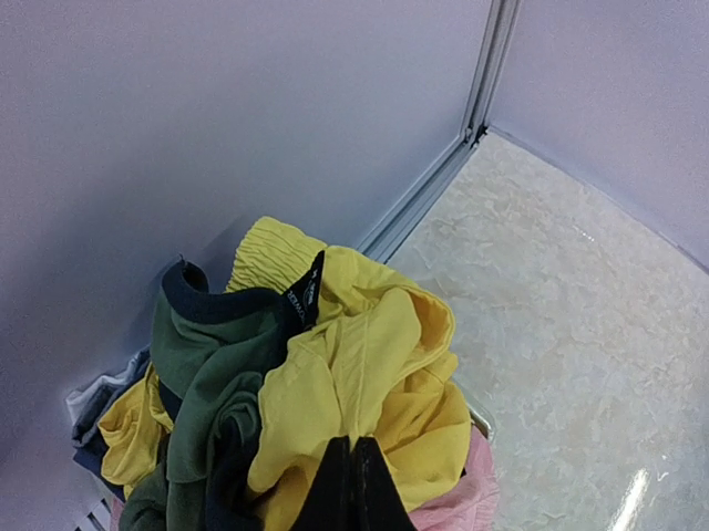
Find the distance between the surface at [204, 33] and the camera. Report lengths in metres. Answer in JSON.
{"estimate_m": 0.154}
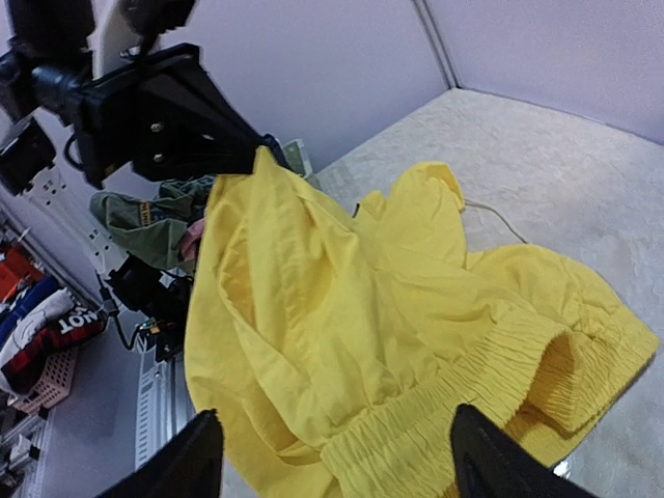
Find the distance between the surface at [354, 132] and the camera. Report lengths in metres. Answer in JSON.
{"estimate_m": 0.770}
